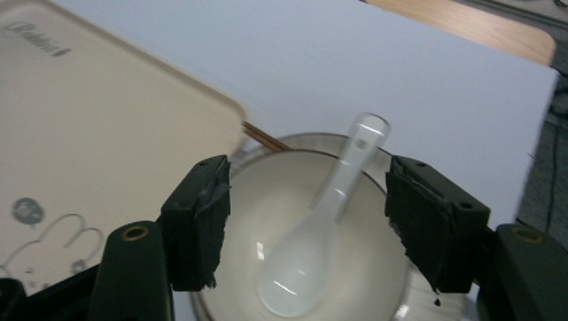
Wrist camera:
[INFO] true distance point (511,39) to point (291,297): 399 millimetres.
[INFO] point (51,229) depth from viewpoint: 233 millimetres.
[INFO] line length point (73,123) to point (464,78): 404 millimetres.
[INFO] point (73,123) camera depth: 283 millimetres.
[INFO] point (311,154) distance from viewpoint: 183 millimetres.
